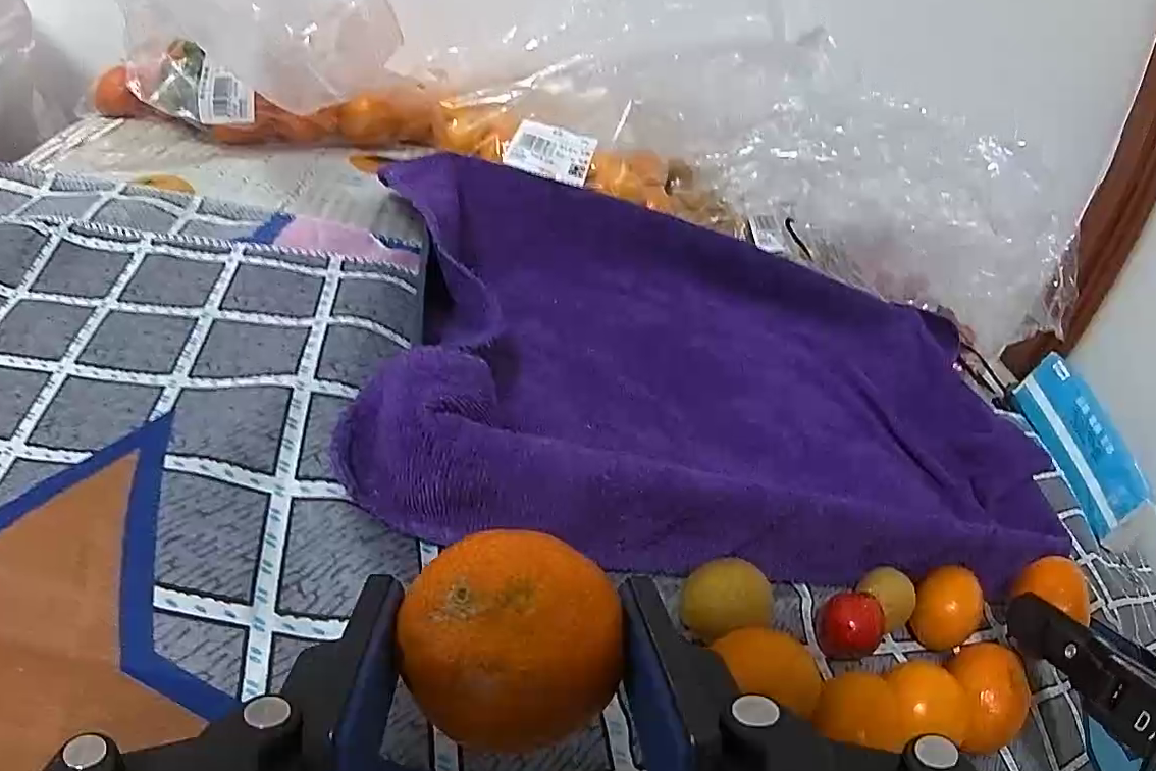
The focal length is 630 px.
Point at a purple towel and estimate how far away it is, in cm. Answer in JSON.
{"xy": [623, 381], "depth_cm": 24.7}
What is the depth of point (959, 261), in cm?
37.0
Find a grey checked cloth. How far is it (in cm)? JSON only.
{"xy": [17, 317], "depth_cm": 17.4}
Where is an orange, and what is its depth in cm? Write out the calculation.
Position in the image: (510, 625)
Edges: (397, 641), (621, 641)
Size in the image = 621 - 397 = 224 px
True size ≈ 3.7 cm
Depth = focal length × true size / size in the image = 630 × 3.7 / 224 = 10.4 cm
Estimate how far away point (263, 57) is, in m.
0.268
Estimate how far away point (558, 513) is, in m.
0.159
